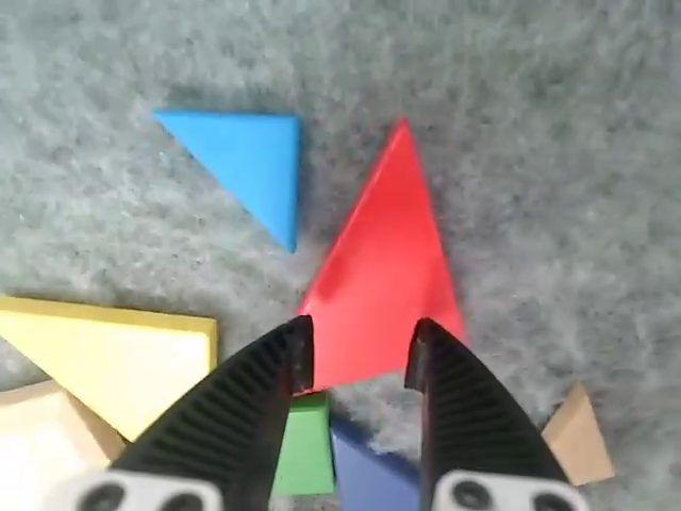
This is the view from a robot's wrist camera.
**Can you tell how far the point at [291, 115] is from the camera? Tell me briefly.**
Approximately 123mm.

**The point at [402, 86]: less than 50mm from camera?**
no

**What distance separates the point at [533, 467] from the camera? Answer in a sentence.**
Its depth is about 80mm.

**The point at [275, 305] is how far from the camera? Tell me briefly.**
Somewhere near 145mm.

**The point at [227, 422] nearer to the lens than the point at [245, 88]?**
yes

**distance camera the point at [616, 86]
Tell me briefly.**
Maybe 117mm.

